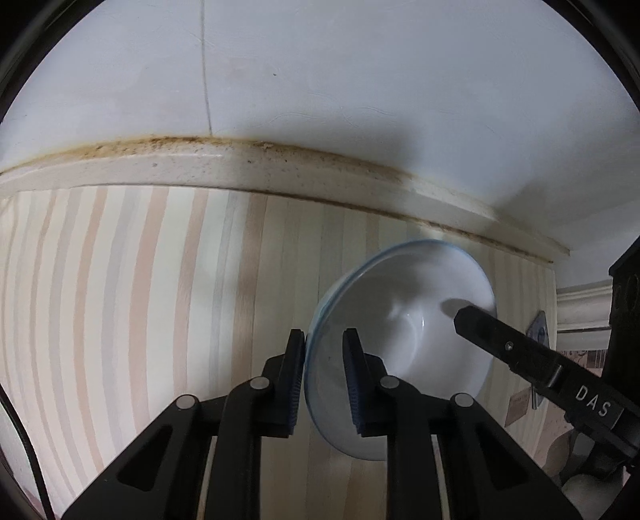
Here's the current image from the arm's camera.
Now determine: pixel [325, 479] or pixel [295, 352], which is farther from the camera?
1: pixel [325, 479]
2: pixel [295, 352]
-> 1
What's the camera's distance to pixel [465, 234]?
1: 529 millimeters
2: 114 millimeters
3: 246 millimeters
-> 3
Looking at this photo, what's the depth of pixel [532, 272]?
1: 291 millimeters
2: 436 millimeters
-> 1
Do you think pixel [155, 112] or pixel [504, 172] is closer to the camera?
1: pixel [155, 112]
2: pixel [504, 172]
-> 1
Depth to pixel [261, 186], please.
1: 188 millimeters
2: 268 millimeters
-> 1
